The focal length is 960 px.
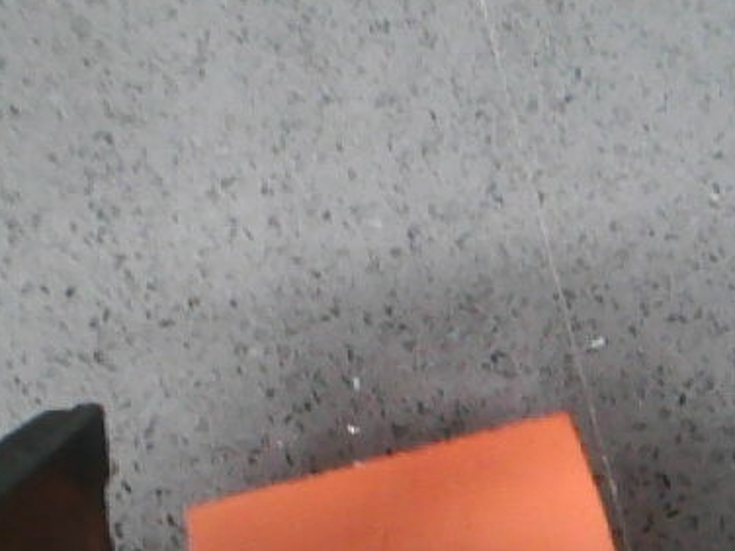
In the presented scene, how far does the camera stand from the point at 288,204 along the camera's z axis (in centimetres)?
22.6

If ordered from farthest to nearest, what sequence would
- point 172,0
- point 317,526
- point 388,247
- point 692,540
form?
point 172,0
point 388,247
point 692,540
point 317,526

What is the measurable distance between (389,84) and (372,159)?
0.073 feet

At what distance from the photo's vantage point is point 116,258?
0.219 metres

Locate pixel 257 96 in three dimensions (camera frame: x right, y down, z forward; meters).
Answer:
(-0.027, -0.044, 0.238)

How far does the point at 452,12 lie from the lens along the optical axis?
0.251 m

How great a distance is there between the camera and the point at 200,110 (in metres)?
0.236

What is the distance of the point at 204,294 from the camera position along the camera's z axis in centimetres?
21.7

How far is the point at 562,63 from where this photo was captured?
246mm

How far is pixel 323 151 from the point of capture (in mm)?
233

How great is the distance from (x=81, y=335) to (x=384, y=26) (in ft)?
0.355

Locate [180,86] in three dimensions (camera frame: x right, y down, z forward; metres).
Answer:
(-0.046, -0.046, 0.238)

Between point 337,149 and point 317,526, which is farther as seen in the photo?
point 337,149

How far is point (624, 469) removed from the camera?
8.08 inches

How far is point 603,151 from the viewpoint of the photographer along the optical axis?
23.6 cm

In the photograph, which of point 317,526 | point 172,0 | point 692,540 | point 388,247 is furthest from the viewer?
point 172,0

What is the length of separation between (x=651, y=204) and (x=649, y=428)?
0.185ft

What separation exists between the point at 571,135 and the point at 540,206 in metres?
0.022

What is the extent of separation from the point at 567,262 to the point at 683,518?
62mm

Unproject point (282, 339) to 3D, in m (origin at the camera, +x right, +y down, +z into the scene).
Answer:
(-0.019, 0.014, 0.213)

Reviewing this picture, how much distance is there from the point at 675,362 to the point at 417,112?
0.087 meters

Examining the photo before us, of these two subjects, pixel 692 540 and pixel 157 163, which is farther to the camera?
pixel 157 163

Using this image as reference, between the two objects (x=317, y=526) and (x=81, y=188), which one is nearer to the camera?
(x=317, y=526)
